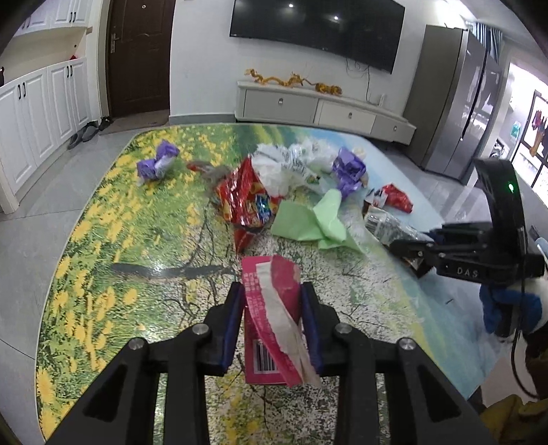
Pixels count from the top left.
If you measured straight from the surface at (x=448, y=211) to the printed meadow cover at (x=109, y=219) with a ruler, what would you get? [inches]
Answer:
77.1 inches
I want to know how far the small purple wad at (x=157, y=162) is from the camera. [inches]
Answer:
10.3 inches
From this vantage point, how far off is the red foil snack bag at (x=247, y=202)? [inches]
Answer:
8.3 inches
